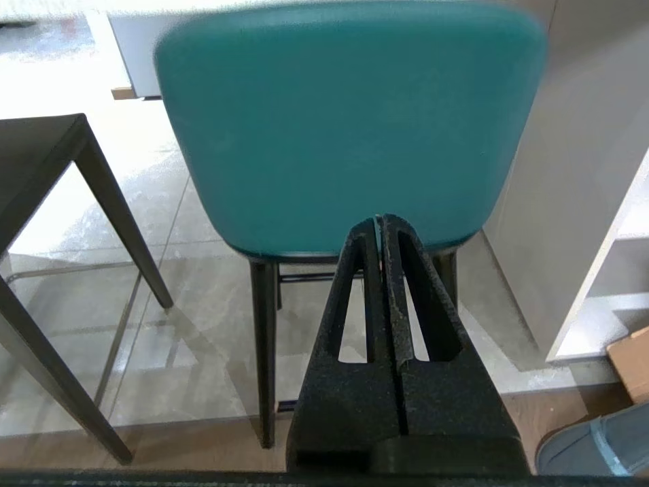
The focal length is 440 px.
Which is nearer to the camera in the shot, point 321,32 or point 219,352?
point 321,32

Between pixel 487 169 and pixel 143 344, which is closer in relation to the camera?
pixel 487 169

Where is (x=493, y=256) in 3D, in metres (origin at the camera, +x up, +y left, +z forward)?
(-0.036, -0.491, 1.249)

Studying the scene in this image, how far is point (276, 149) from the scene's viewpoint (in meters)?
0.41

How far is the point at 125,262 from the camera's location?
132.8 cm

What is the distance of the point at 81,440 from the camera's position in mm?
936

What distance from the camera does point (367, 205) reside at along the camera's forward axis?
469 mm

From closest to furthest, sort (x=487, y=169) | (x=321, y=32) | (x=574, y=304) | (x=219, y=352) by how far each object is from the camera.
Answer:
1. (x=321, y=32)
2. (x=487, y=169)
3. (x=574, y=304)
4. (x=219, y=352)

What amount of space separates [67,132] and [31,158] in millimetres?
87

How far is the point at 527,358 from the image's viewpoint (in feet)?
3.29

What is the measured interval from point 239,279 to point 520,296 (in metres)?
0.74

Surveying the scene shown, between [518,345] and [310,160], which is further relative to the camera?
[518,345]

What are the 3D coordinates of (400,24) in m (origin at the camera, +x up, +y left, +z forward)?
(0.159, -0.055, 0.316)

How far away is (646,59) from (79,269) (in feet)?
4.57

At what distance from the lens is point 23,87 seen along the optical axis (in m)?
2.36

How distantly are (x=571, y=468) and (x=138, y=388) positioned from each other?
2.979 ft

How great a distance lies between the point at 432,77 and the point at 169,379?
0.93m

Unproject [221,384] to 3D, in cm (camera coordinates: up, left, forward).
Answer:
(-32.2, 23.6, 101.2)

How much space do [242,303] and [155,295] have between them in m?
0.22

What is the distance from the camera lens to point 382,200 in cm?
46.5

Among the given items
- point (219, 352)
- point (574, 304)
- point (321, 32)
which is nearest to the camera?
point (321, 32)

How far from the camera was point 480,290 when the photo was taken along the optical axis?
1162 millimetres

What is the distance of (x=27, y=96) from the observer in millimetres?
2273
